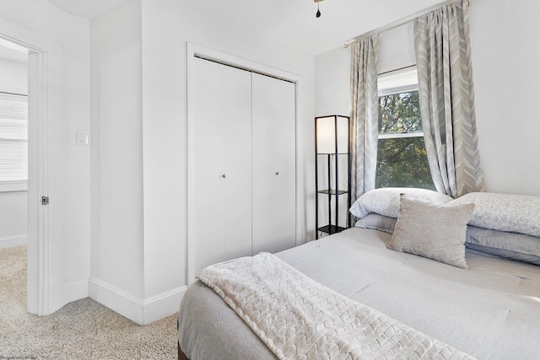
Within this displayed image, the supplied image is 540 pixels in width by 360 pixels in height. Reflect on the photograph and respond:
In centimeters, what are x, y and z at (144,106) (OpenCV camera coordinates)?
(-91, -53, 211)

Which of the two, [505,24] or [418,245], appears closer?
[418,245]

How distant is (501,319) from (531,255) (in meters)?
0.84

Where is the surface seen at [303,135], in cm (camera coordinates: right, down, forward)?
(39, -52, 337)

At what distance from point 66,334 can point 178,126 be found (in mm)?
1657

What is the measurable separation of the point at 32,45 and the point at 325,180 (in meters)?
2.93

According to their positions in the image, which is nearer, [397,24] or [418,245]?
[418,245]

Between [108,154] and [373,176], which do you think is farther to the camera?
[373,176]

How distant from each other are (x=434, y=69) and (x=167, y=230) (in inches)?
100

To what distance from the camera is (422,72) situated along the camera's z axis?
251cm

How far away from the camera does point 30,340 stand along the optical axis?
195cm

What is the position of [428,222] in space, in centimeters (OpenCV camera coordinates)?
(100, 27, 184)

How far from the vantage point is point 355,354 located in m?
0.83

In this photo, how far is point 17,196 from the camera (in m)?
4.00

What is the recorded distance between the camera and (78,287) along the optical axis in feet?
8.25

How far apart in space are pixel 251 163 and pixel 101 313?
175cm

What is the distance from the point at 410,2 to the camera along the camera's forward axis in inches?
91.9

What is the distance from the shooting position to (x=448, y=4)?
2373 mm

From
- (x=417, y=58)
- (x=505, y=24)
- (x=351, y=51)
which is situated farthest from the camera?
(x=351, y=51)

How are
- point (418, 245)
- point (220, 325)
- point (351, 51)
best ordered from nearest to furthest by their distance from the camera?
point (220, 325) → point (418, 245) → point (351, 51)

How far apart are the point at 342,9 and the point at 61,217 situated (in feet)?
9.47

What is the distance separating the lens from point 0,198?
3873mm

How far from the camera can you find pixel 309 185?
11.4 feet
